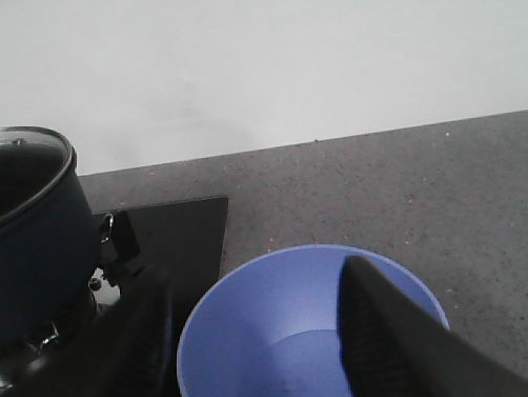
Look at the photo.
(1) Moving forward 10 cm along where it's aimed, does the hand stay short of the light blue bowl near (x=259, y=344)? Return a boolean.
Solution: True
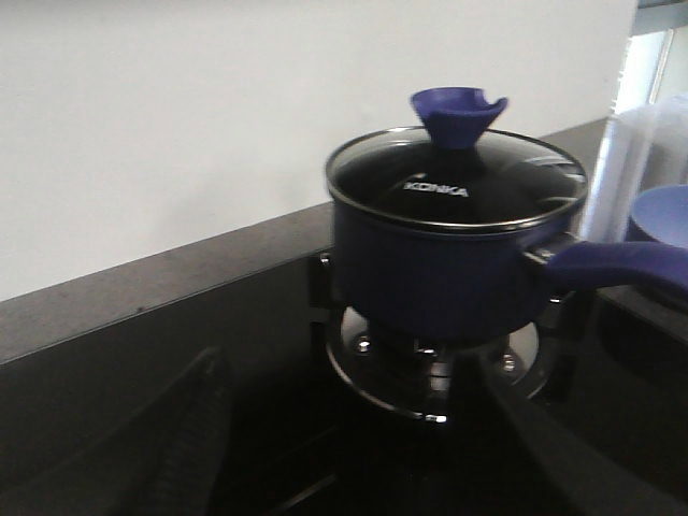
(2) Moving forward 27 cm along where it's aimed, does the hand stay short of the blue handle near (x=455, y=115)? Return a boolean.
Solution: False
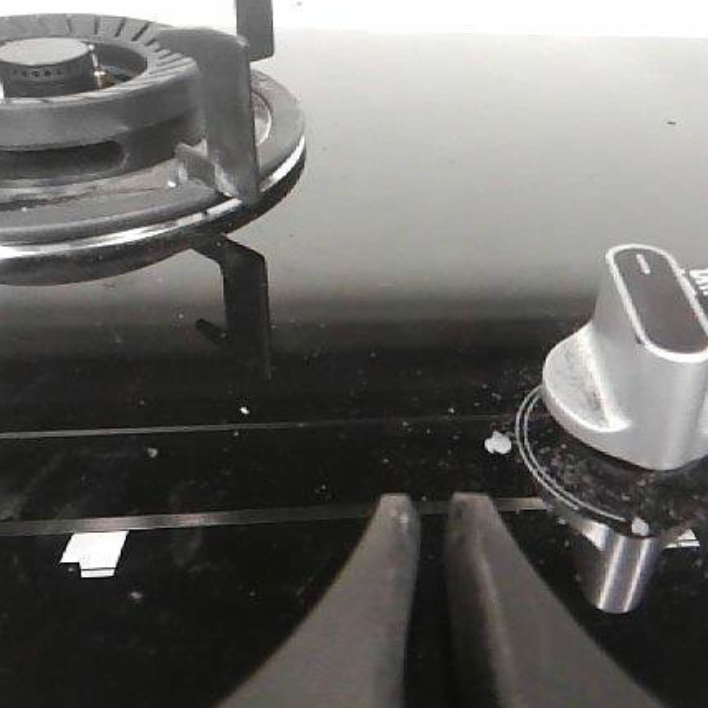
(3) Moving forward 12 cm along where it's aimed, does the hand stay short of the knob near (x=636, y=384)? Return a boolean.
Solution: False
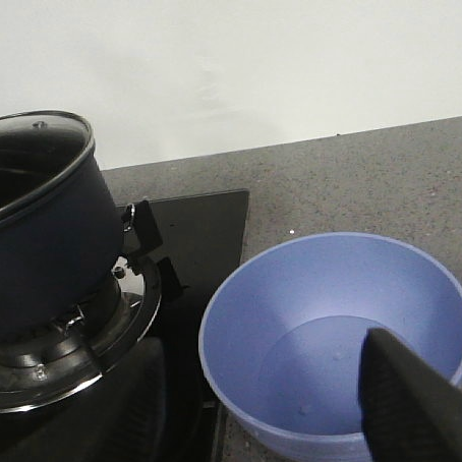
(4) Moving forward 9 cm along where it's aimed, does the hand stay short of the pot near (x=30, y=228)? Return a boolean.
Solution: True
